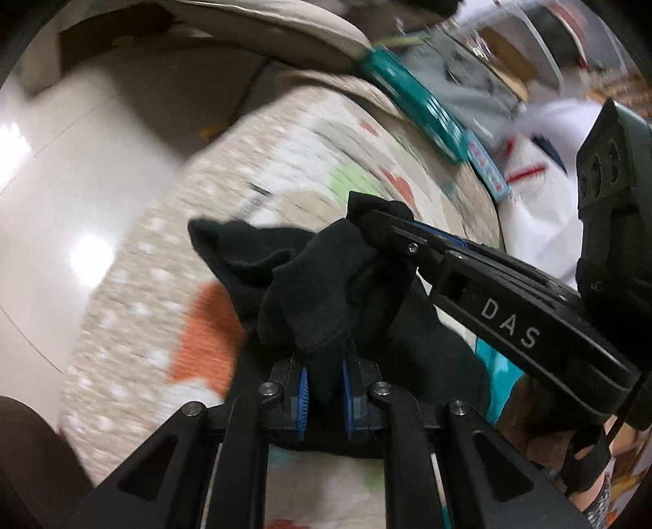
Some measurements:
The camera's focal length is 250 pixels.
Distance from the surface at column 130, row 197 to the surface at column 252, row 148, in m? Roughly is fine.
0.40
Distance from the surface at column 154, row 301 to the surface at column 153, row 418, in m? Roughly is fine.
0.08
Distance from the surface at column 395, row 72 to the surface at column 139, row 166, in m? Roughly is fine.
0.62
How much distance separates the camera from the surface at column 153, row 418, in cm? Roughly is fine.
12
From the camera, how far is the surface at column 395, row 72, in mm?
390
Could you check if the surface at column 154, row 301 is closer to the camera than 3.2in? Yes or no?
no
